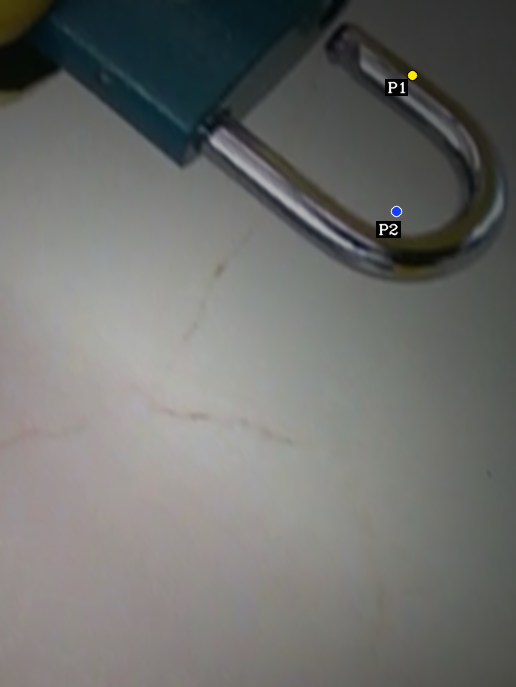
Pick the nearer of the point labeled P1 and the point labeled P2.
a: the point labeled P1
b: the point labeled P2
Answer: a
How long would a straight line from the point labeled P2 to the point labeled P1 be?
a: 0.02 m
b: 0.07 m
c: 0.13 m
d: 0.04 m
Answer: c
